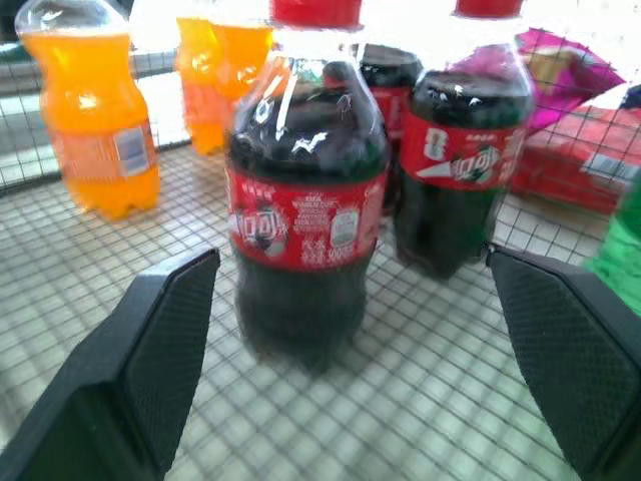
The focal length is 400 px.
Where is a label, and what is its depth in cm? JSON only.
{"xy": [301, 227], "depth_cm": 14.9}
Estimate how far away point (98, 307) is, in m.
0.220
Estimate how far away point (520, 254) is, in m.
0.091
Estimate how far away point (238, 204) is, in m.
0.154
